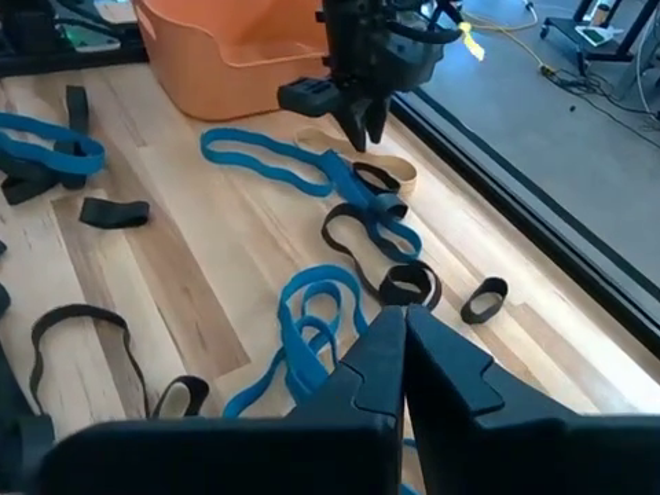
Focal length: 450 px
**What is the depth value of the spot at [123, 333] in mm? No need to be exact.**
341 millimeters

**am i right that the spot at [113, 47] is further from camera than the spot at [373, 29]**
Yes

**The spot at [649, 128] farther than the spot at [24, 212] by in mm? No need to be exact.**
2160 millimeters

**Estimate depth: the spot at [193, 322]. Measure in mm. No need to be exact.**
355 millimeters

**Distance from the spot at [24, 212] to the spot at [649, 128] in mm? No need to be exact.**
3176 millimeters

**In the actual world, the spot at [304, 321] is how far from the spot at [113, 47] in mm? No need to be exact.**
461 millimeters

